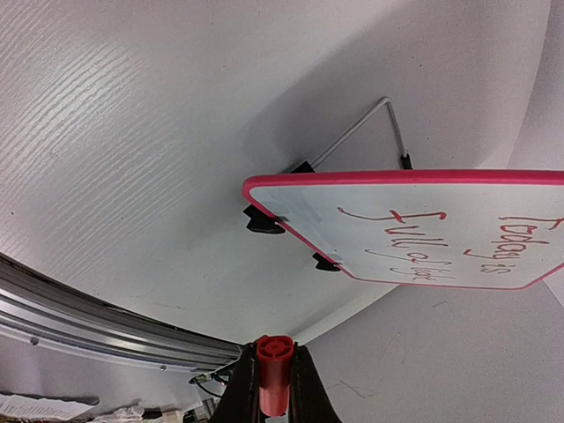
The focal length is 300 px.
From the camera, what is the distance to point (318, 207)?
20.6 cm

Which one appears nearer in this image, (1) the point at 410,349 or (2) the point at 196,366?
(2) the point at 196,366

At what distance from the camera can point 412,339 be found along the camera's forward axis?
2.256 ft

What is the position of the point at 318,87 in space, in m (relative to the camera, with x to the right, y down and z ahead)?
(0.034, -0.088, 0.209)

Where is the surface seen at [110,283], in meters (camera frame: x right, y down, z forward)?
(-0.160, 0.075, 0.260)

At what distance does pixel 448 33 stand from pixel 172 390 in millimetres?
791

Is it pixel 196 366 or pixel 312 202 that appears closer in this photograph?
pixel 312 202

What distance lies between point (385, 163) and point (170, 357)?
0.425 meters

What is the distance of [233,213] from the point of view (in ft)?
0.877

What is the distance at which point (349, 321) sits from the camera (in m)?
0.773

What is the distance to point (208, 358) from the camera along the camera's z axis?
49.0 centimetres

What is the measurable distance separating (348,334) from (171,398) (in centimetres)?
50.0

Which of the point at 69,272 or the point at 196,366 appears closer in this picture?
the point at 69,272

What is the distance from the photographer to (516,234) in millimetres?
164

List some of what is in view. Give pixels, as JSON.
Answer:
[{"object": "bent wire stand", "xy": [356, 126]}]

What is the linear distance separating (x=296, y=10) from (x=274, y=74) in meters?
0.046

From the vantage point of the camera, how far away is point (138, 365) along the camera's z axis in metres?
0.395

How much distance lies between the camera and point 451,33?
21.7 centimetres
